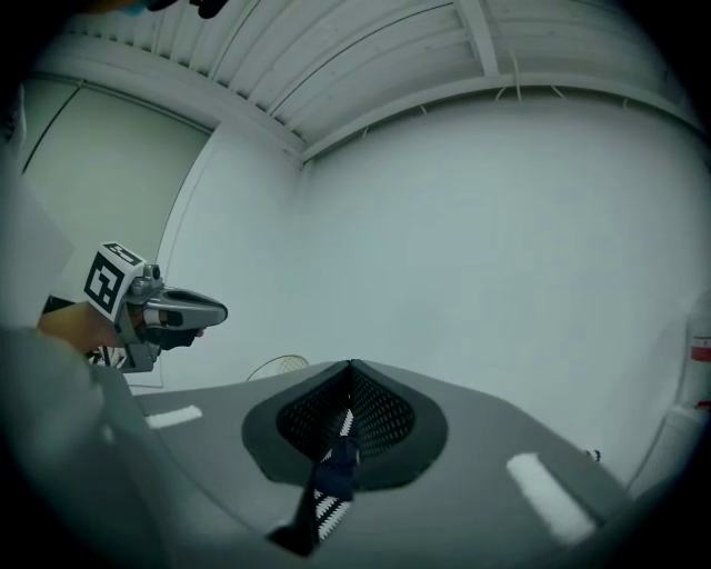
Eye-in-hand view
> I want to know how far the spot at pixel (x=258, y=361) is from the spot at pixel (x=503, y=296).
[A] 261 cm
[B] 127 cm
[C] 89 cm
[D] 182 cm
[D] 182 cm
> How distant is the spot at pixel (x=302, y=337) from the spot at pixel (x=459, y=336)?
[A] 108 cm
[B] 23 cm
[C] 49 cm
[A] 108 cm
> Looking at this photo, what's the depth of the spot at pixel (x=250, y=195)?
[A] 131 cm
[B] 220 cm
[A] 131 cm
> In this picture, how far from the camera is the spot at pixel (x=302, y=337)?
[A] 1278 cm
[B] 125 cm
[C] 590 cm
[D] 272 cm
[B] 125 cm
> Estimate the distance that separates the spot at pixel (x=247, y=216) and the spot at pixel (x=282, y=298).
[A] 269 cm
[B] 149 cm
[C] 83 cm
[C] 83 cm
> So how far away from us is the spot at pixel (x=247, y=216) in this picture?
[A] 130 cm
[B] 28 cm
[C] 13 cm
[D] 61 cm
[A] 130 cm
